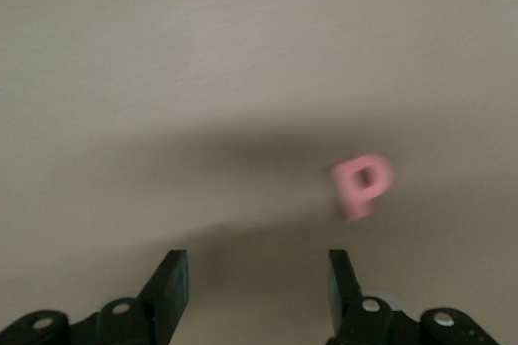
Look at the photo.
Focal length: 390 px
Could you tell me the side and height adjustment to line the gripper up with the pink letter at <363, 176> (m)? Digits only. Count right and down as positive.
0.055, -0.028
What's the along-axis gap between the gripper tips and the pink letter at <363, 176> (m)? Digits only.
0.051
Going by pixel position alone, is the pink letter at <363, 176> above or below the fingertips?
above
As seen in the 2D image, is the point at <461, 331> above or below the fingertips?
below
